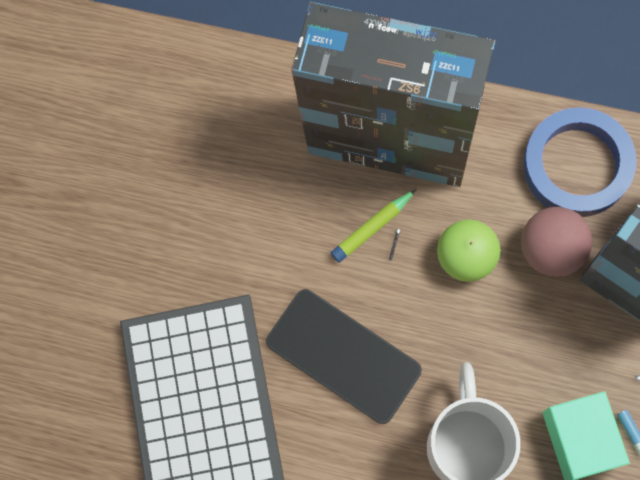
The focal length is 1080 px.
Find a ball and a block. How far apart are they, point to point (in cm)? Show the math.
Ball: at (556, 241), depth: about 100.0 cm
Block: at (585, 436), depth: about 97.2 cm
Gap across the image: about 17.7 cm
Depth gap = 100.0 - 97.2 = 2.8 cm
Distance = sqrt(gap across the image^2 + depth gap^2) = sqrt(17.7^2 + 2.8^2) = 17.9 cm
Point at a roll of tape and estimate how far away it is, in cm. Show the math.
Pixel: (592, 126)
Edge pixels: (527, 147), (633, 175)
Apparent span = sqrt((633 - 527)^2 + (175 - 147)^2) = 110 px
True span: about 10.6 cm
Distance from the camera = focal length * true span / apparent span = 1080 * 10.6 / 110 = 104.1 cm
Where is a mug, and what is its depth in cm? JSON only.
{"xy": [473, 437], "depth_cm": 102.2}
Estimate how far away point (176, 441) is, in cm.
102.4
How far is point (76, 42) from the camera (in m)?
1.149
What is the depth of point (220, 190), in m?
1.100
